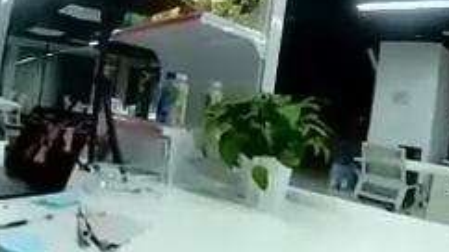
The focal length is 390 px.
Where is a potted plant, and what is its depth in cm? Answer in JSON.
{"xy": [262, 136], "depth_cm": 100.0}
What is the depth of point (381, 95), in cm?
600.2
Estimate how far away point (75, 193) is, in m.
0.841
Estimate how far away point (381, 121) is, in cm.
597.3
